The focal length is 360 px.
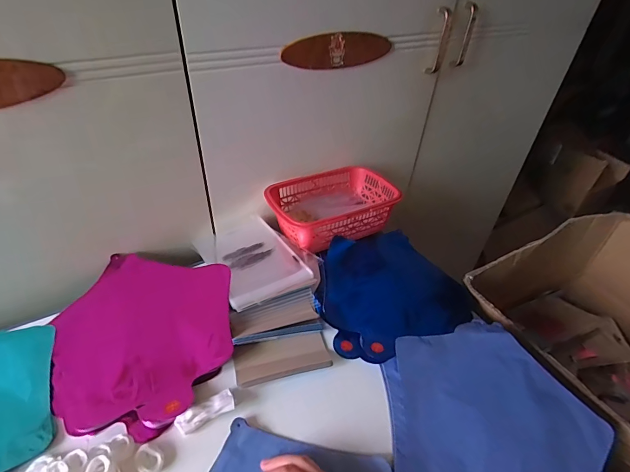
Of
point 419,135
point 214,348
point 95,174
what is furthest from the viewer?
point 419,135

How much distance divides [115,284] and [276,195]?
0.920 ft

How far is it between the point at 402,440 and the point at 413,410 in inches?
1.47

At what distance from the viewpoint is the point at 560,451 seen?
393mm

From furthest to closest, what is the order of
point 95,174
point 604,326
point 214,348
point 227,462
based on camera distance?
point 604,326 → point 95,174 → point 214,348 → point 227,462

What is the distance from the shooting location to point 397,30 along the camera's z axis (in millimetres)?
672

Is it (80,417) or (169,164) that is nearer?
(80,417)

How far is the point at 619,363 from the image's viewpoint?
0.816 meters

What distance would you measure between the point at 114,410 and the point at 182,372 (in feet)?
0.248

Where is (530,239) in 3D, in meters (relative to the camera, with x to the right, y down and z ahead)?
(0.590, 0.010, 0.985)

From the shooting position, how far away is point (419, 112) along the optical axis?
0.730 metres

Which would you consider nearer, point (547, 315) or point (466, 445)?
point (466, 445)

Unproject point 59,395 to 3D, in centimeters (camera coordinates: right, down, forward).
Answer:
(-28.5, 17.8, 40.1)

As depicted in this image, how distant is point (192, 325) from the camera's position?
1.526 ft

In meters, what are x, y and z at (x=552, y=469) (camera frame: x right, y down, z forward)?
(0.250, 0.246, 0.377)

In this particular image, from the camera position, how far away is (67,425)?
1.236 feet

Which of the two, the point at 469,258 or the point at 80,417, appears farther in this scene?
the point at 469,258

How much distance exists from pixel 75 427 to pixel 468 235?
1.189 meters

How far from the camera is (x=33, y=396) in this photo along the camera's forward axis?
1.300 ft

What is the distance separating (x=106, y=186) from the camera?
67.3cm

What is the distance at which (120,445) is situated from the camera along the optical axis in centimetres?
35.4

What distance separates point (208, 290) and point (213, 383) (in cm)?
13.2

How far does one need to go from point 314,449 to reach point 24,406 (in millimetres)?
314
